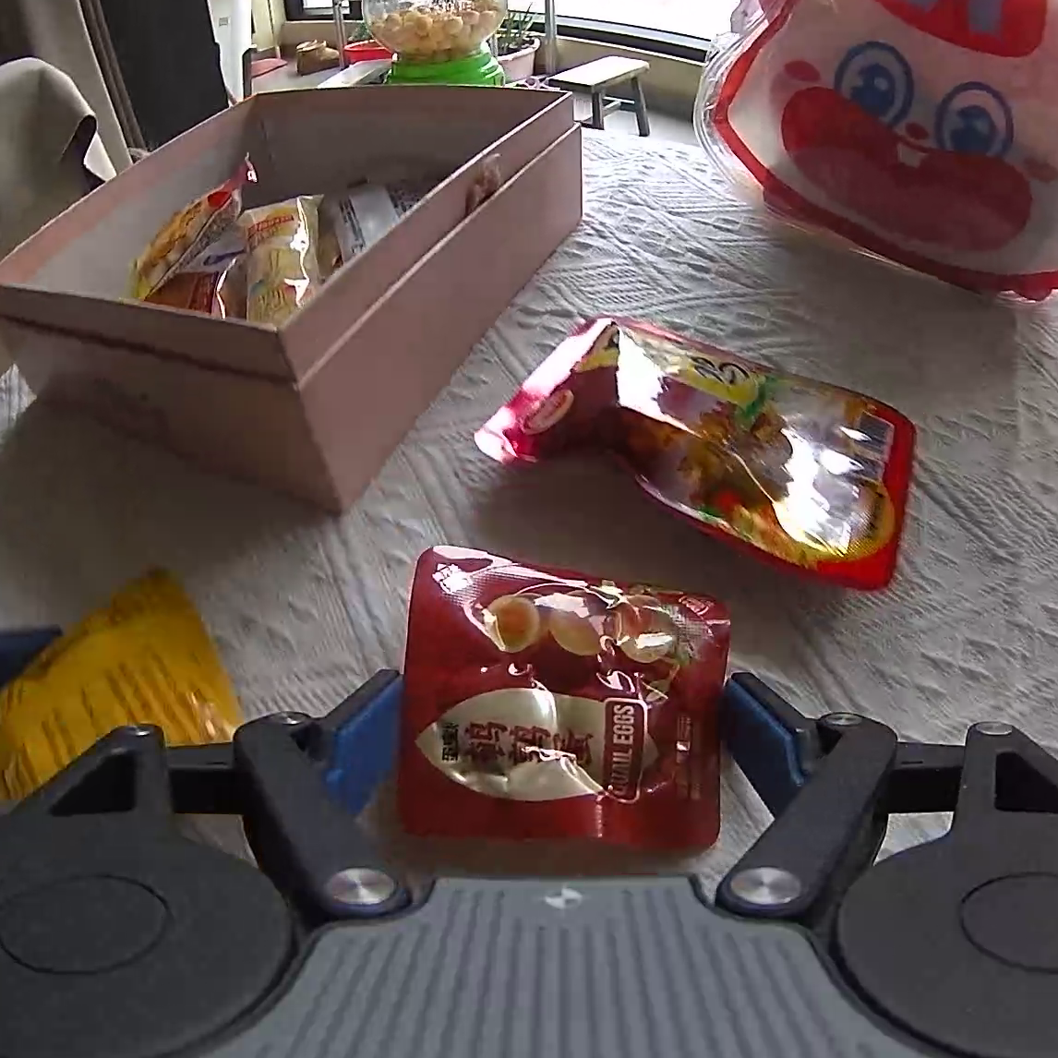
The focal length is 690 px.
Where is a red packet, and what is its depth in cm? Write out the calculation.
Pixel: (561, 700)
Endpoints: (406, 688), (718, 707)
Apparent size = √((718 - 406)² + (707 - 688)²) = 313 px
Real size ≈ 5.9 cm
Depth = focal length · real size / apparent size = 690 · 5.9 / 313 = 13.0 cm
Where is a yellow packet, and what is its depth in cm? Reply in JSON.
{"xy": [140, 658], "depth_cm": 14.5}
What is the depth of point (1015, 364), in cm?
24.1
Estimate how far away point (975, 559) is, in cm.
18.1
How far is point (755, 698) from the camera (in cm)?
11.5
